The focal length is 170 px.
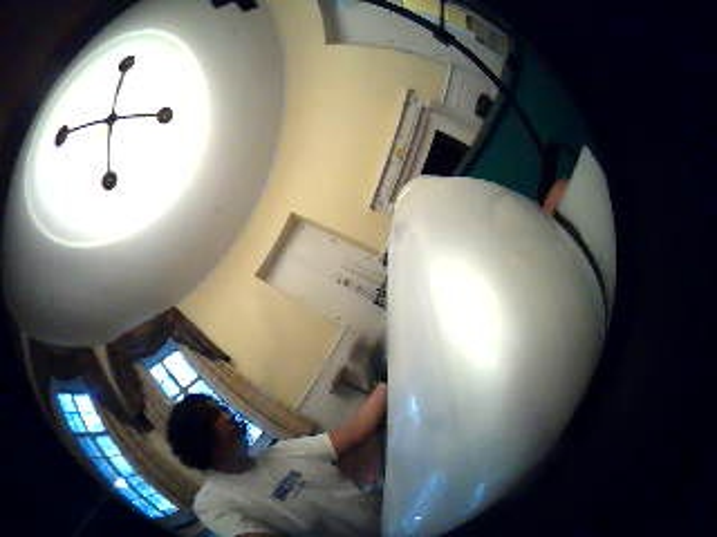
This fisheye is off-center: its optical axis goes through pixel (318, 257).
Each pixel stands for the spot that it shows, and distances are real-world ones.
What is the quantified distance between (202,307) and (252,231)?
6.224 feet

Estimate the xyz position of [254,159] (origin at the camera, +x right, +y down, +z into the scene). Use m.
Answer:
(-1.248, -1.916, 3.010)

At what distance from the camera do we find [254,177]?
3.245 m

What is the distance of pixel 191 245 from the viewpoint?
280.8cm

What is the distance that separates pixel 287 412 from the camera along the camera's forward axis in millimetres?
1712

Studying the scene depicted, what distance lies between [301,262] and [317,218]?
3.059 feet

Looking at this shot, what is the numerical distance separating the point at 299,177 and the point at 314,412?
401.3cm

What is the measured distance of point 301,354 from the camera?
2457 mm

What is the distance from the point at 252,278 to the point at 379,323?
247.7 cm

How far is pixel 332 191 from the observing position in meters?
3.060

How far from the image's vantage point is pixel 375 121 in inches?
89.40

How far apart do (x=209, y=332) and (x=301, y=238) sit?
256.3cm

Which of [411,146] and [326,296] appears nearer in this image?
[411,146]

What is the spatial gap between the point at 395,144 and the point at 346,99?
1.161 m

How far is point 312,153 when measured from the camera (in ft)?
9.696

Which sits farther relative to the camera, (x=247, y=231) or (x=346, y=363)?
(x=247, y=231)

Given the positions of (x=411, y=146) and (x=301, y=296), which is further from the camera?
(x=301, y=296)

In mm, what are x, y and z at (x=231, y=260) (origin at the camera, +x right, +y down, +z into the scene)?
(-1824, 80, 3452)

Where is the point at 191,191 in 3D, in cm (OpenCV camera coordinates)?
(-213.6, -111.6, 240.5)

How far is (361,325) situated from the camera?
2775 millimetres

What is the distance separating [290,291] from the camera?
3215 millimetres
